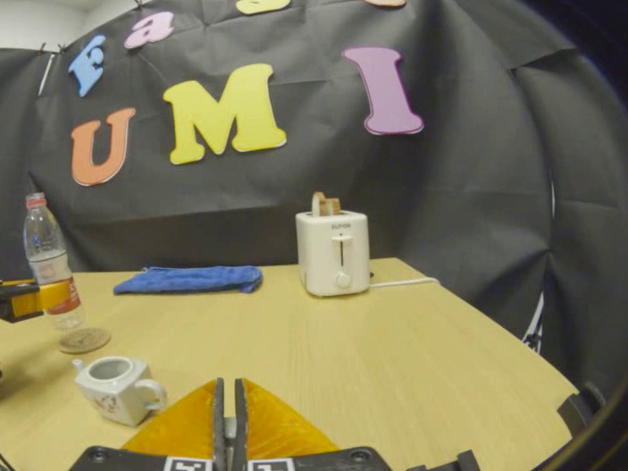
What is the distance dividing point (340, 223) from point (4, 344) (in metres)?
0.680

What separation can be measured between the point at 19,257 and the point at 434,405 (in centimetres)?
138.5

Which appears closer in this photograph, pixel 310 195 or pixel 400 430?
pixel 400 430

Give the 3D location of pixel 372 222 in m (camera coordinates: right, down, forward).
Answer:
(0.156, -0.038, 0.752)

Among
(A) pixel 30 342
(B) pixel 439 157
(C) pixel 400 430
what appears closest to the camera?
(C) pixel 400 430

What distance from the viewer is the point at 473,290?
71.4cm

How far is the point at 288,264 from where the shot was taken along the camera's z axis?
78.2 cm

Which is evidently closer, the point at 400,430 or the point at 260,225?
the point at 400,430

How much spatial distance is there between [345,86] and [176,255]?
28.82 inches

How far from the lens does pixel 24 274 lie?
70.5 cm

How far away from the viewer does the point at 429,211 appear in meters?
0.716

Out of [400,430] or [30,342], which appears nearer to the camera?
[400,430]

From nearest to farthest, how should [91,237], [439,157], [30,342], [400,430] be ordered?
1. [400,430]
2. [30,342]
3. [439,157]
4. [91,237]

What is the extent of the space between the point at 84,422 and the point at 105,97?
117.0cm

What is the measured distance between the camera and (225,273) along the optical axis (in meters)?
0.654

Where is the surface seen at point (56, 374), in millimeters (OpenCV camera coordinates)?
(-309, 200, 208)

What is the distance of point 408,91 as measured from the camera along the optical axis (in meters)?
0.645

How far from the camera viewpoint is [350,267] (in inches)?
20.74

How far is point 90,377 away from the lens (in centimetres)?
15.1

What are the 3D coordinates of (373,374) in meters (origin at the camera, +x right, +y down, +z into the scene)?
(0.074, 0.163, 0.273)

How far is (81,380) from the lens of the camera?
0.147 meters

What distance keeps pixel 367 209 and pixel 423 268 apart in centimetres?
23.7

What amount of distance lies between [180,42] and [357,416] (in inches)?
47.15
